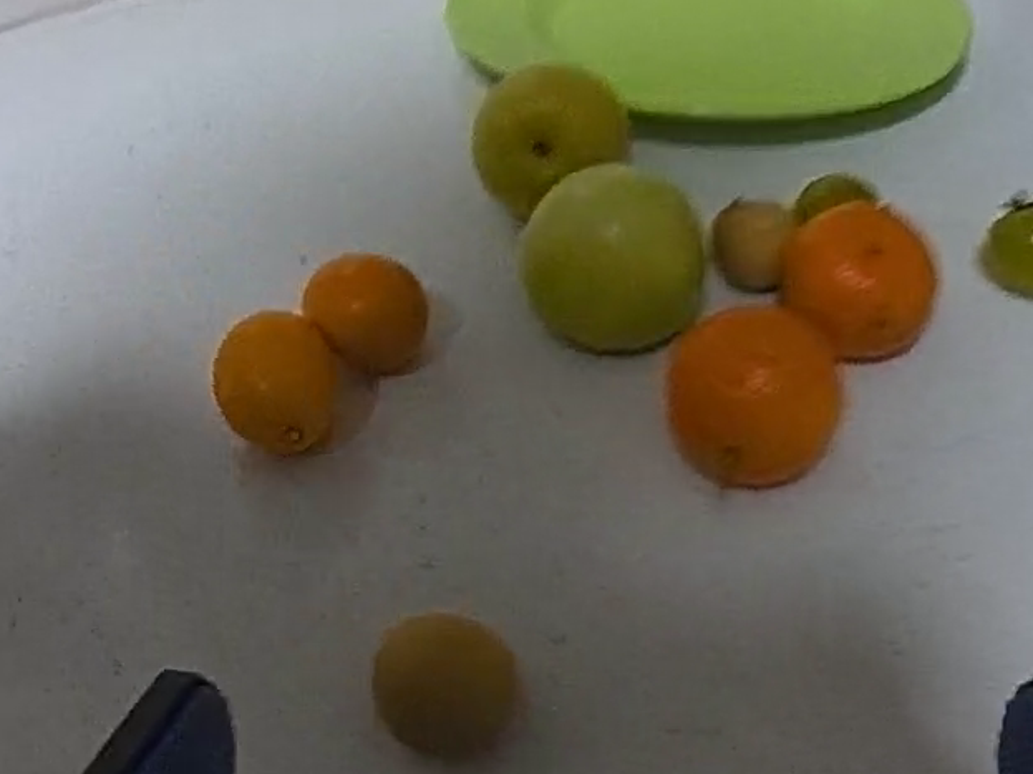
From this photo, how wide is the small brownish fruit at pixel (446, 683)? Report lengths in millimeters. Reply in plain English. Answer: Width-wise, the small brownish fruit at pixel (446, 683) comes in at 29 mm.
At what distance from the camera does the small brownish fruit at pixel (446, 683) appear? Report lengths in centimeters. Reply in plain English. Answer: The camera is separated from the small brownish fruit at pixel (446, 683) by 18.2 cm.
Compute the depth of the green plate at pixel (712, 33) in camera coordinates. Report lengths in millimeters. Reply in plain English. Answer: Measured from the camera, the green plate at pixel (712, 33) is 417 mm away.
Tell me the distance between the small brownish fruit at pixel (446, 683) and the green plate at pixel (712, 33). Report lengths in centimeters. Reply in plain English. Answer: A string stretched from the small brownish fruit at pixel (446, 683) to the green plate at pixel (712, 33) would measure 31.9 cm.
